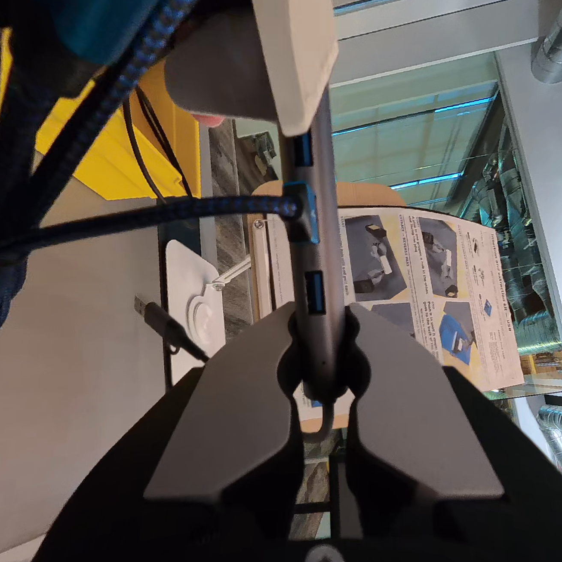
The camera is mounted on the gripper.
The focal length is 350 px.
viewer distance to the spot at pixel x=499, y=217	3.9 m
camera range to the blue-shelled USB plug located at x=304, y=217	0.1 m
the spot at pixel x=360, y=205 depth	0.5 m
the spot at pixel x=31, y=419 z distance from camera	0.3 m
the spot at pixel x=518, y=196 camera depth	3.3 m
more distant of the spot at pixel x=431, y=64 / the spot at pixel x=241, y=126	the spot at pixel x=241, y=126
